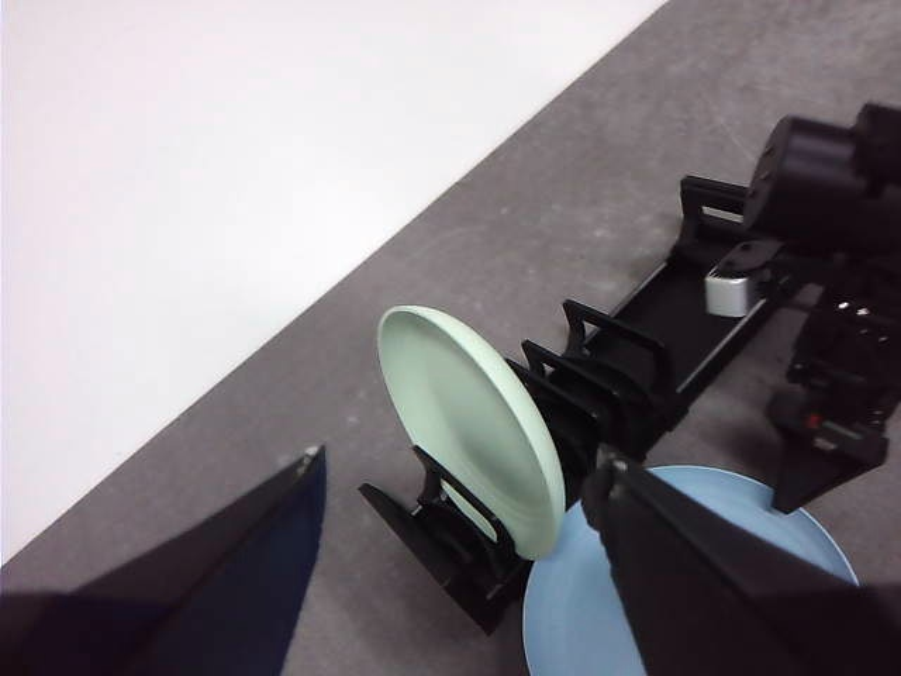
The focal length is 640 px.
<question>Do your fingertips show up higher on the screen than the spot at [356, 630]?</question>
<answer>Yes</answer>
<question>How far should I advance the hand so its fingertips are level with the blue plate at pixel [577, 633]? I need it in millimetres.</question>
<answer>About 224 millimetres</answer>
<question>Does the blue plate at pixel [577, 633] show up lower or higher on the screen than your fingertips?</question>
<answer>Lower</answer>
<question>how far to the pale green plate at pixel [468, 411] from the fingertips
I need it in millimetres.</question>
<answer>About 356 millimetres</answer>
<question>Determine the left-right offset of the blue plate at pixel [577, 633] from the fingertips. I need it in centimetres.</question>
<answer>7.9 centimetres to the right</answer>
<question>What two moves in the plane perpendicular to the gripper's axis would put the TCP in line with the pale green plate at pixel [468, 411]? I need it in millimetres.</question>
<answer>5 millimetres to the right / 151 millimetres down</answer>
